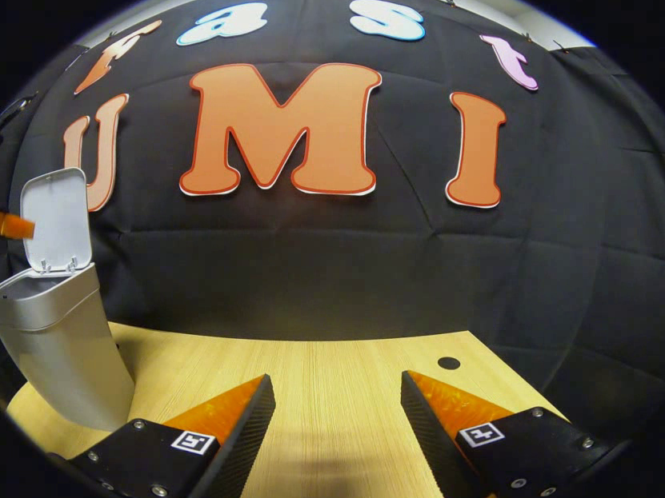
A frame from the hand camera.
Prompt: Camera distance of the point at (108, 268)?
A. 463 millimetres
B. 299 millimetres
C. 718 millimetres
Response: A.

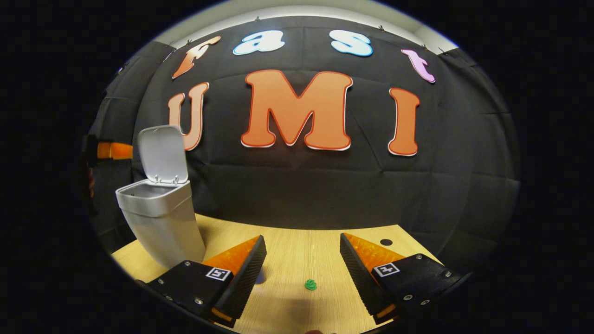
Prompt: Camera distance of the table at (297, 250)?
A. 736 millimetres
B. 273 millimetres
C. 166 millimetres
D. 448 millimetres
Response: D.

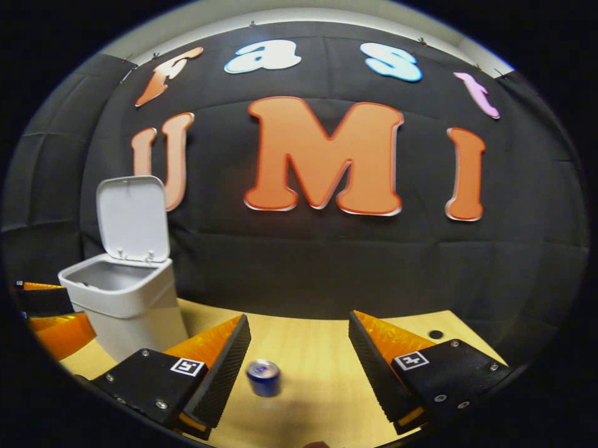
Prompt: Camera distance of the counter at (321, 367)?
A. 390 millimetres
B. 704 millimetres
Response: A.

